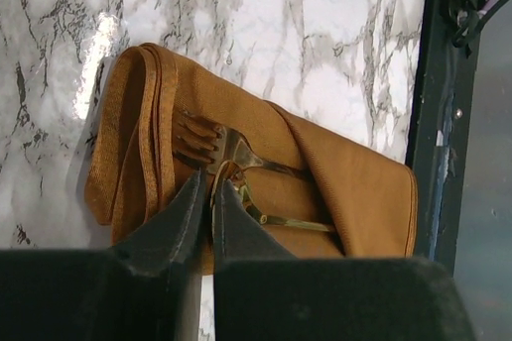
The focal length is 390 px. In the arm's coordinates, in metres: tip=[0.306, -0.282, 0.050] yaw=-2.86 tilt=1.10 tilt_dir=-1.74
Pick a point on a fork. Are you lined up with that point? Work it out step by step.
Fork: pixel (203, 144)
Going straight down, the gripper lands at: (168, 184)
Error right in the picture: about 0.008 m
Error up in the picture: about 0.017 m
Picture right, in the arm's axes = (cos(yaw), sin(yaw)) = (cos(-2.86), sin(-2.86)) = (-0.961, -0.278)
Picture up, in the arm's axes = (-sin(yaw), cos(yaw)) = (0.278, -0.961)
Move = error right * picture right + error up * picture up = 0.008 * (-0.961, -0.278) + 0.017 * (0.278, -0.961) = (-0.003, -0.019) m
Target = tip + move = (0.306, -0.282) + (-0.003, -0.019) = (0.303, -0.301) m
Length of the move = sqrt((-0.003)^2 + (-0.019)^2) = 0.019 m
Lined up (within 0.02 m)? 0.019 < 0.02, so yes
